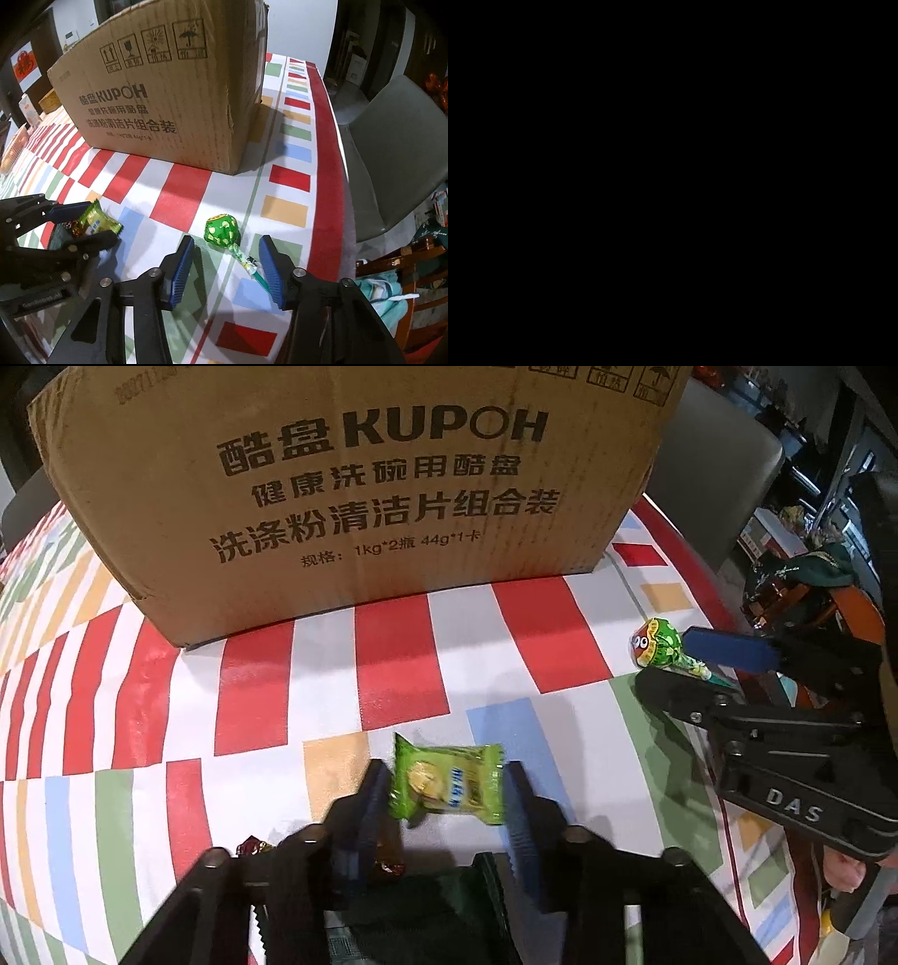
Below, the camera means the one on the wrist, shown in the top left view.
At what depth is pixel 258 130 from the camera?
19.5cm

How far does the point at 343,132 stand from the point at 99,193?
747 millimetres

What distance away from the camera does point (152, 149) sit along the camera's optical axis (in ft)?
0.521

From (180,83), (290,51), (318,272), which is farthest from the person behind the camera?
(290,51)

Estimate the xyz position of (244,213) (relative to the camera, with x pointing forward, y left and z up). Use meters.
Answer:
(0.143, -0.015, -0.017)

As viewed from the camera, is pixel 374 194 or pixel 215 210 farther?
pixel 374 194

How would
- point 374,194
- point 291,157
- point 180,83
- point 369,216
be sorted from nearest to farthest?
point 180,83, point 291,157, point 369,216, point 374,194

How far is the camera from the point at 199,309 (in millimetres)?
106

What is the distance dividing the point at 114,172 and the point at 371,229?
593 millimetres

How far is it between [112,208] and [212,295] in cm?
13.0

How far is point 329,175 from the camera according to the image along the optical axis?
0.519 feet

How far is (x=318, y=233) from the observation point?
5.11 inches

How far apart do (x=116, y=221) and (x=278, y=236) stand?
14.7 centimetres

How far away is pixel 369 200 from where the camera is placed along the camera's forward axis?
16.18 inches

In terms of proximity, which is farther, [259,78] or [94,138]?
[94,138]

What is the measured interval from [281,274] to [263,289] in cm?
4.6

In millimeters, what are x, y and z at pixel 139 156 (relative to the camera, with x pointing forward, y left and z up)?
(182, 103, 43)

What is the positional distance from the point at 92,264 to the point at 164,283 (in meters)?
0.115

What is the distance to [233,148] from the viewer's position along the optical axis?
12.8cm

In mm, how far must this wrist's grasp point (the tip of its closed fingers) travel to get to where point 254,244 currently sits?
21

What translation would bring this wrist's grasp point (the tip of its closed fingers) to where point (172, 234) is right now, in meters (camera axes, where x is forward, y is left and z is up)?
(0.007, 0.046, 0.002)

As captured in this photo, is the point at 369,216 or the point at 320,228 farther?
the point at 369,216

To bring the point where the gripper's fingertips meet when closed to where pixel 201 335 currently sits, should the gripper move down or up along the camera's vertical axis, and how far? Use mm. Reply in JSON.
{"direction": "down", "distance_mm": 69}

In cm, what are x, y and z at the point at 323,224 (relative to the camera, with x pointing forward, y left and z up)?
(13.3, -8.5, -2.8)

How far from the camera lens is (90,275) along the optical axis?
11.4 centimetres

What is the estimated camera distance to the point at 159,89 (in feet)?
0.300

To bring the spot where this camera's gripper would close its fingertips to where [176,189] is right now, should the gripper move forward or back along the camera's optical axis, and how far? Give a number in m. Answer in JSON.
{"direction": "forward", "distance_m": 0.029}
